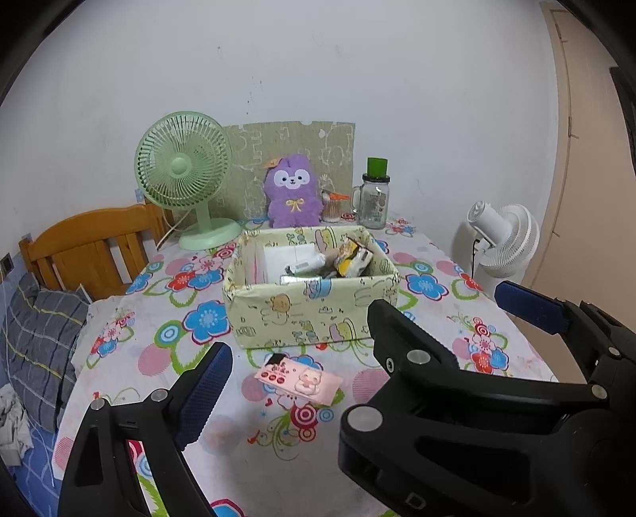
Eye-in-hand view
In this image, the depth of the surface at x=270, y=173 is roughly 59.6 centimeters.
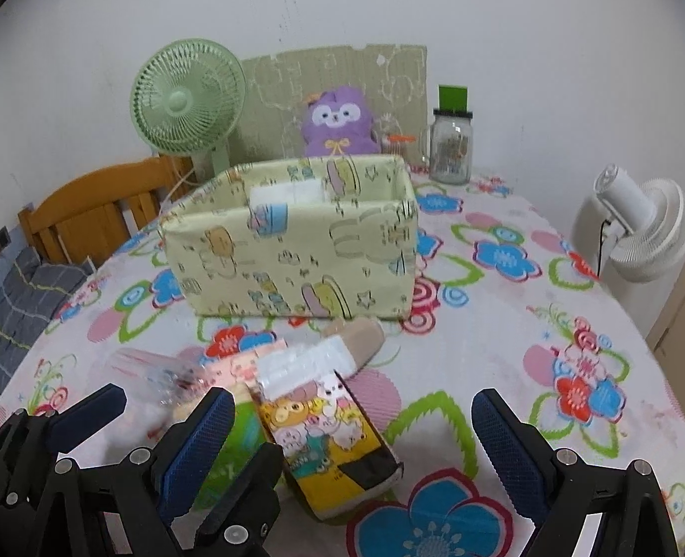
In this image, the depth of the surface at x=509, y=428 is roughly 7.8 centimeters.
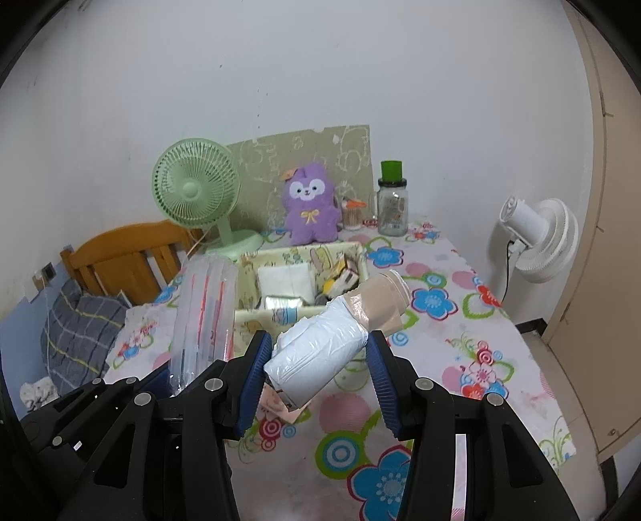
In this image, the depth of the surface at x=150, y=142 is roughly 58.3 centimeters.
